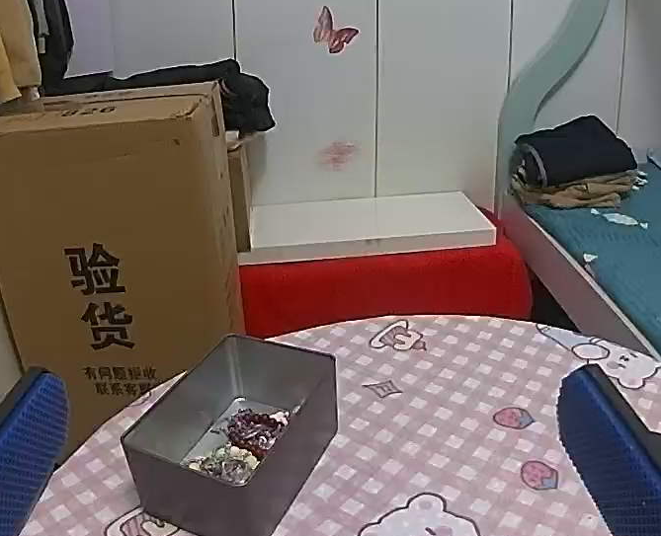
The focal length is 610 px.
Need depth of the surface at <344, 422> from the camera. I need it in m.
roughly 0.481 meters

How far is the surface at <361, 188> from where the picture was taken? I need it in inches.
roughly 71.9 inches

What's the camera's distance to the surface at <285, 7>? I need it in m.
roughly 1.569 meters

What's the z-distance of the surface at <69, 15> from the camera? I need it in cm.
roughly 142.9 centimeters

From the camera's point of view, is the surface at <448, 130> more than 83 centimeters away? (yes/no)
yes

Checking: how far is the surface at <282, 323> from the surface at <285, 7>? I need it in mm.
roughly 857 millimeters

